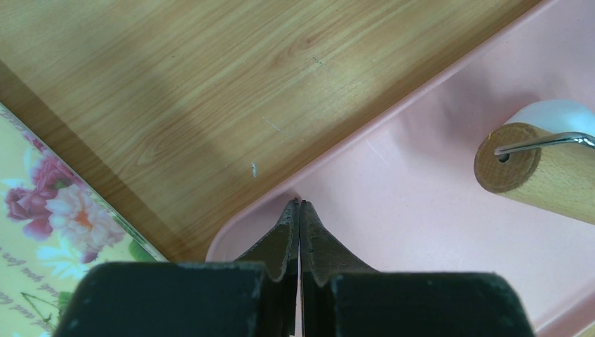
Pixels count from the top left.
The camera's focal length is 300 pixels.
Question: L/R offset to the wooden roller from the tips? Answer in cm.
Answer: 8.9 centimeters to the right

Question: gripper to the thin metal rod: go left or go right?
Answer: Right

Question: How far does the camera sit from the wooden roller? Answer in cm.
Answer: Approximately 10.8 centimeters

